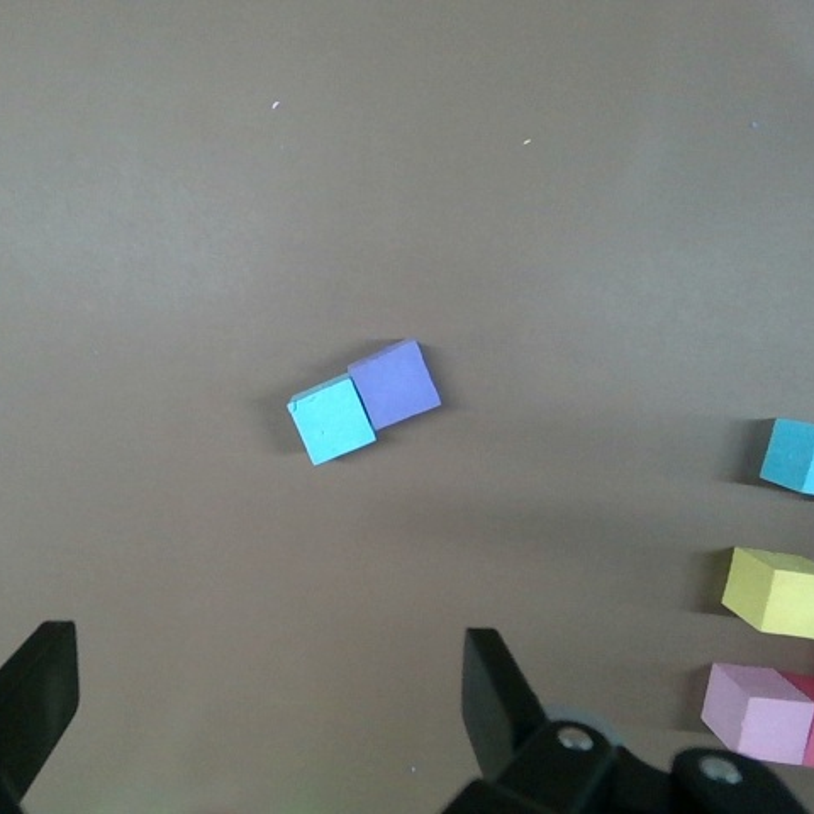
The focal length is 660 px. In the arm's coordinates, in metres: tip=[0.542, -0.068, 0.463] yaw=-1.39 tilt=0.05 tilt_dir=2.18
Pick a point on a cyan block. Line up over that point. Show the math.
Cyan block: at (328, 411)
Spot straight below the gripper: (322, 435)
Error right in the image ~ 0.005 m
Error up in the image ~ 0.021 m
Image right, in the arm's axes = (cos(yaw), sin(yaw)) = (cos(-1.39), sin(-1.39)) = (0.180, -0.984)
Image up, in the arm's axes = (-sin(yaw), cos(yaw)) = (0.984, 0.180)
Move = error right * image right + error up * image up = 0.005 * (0.180, -0.984) + 0.021 * (0.984, 0.180) = (0.022, -0.001) m
Goal = tip + move = (0.542, -0.068) + (0.022, -0.001) = (0.564, -0.069) m
Distance to move = sqrt(0.022**2 + (-0.001)**2) = 0.022 m
Lined up before the move (within 0.02 m)? 0.022 >= 0.02, so no
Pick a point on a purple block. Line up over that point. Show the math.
Purple block: at (392, 380)
Spot straight below the gripper: (322, 435)
Error right in the image ~ 0.060 m
Error up in the image ~ 0.047 m
Image right, in the arm's axes = (cos(yaw), sin(yaw)) = (cos(-1.39), sin(-1.39)) = (0.180, -0.984)
Image up, in the arm's axes = (-sin(yaw), cos(yaw)) = (0.984, 0.180)
Move = error right * image right + error up * image up = 0.060 * (0.180, -0.984) + 0.047 * (0.984, 0.180) = (0.057, -0.051) m
Goal = tip + move = (0.542, -0.068) + (0.057, -0.051) = (0.599, -0.119) m
Distance to move = sqrt(0.057**2 + (-0.051)**2) = 0.076 m
Lined up before the move (within 0.02 m)? 0.076 >= 0.02, so no
